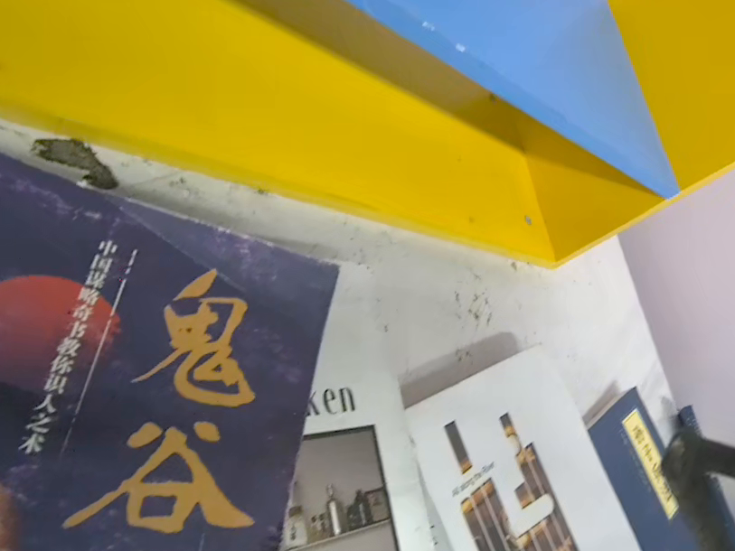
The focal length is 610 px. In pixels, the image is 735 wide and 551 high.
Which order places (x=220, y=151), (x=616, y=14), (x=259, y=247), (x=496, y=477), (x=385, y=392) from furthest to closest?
(x=616, y=14)
(x=496, y=477)
(x=220, y=151)
(x=385, y=392)
(x=259, y=247)

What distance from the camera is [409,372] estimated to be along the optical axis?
1.294ft

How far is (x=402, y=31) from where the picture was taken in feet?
0.901

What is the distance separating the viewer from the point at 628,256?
0.765 metres

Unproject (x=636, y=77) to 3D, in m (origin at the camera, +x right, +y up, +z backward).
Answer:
(0.241, 0.170, -0.511)

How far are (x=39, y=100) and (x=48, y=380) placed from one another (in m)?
0.142

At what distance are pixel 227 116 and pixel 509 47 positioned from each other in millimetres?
158

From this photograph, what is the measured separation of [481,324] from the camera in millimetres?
462

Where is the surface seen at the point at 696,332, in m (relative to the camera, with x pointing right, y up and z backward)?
(0.408, -0.068, -0.687)

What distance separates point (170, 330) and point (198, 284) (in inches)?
0.72

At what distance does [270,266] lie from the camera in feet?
0.845

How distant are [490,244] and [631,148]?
13.6 cm

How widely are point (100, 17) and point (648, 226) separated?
0.635 metres

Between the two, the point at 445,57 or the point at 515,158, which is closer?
the point at 445,57

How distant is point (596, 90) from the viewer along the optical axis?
0.409 m

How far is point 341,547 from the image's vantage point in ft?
0.880

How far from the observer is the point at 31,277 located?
0.742 ft

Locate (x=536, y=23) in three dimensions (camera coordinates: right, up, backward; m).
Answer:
(0.108, 0.151, -0.378)

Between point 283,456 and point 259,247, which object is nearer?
point 283,456

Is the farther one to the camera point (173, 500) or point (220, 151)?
point (220, 151)

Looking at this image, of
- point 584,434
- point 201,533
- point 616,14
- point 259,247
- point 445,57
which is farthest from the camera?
point 616,14

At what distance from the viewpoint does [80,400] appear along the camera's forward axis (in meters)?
0.218

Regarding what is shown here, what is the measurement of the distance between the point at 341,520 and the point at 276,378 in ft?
0.233
